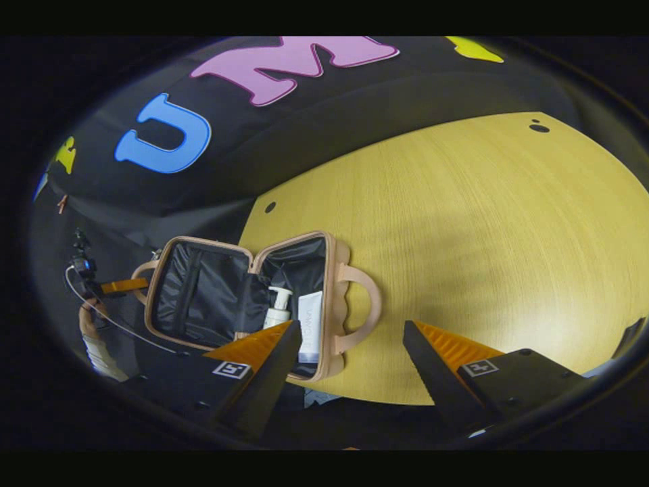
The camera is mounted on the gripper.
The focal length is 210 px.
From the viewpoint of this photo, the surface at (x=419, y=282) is 27.7 centimeters away.
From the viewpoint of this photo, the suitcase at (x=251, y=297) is 40.4 centimeters away.
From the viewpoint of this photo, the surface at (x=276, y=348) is 10.2 centimeters away.
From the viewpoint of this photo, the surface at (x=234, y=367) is 6.9 centimeters away.
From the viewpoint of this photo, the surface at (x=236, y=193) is 69.6 centimeters away.
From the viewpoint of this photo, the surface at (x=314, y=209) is 53.9 centimeters away.
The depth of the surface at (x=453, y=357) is 7.3 centimeters.
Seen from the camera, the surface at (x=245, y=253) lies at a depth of 49.2 centimeters.
